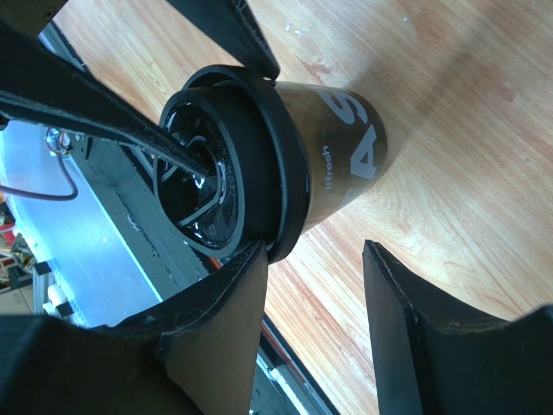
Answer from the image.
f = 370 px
(1) How far off is the black coffee cup from whoever took this picture? No need to be exact.
Solution: About 0.13 m
(2) Where is the black coffee cup left-right relative to the gripper fingers, and how far? No need to be exact.
Solution: Left 0.01 m
